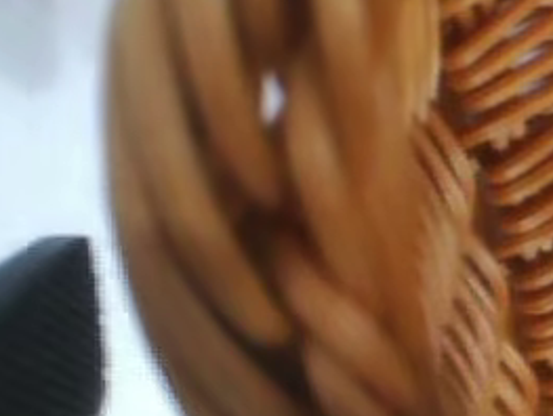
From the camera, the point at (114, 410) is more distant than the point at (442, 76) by 45 mm.
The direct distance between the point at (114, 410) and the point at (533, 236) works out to 78 mm.
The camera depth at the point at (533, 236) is 153 mm.
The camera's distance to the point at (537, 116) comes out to 146 mm.
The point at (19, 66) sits 163 mm from the camera.
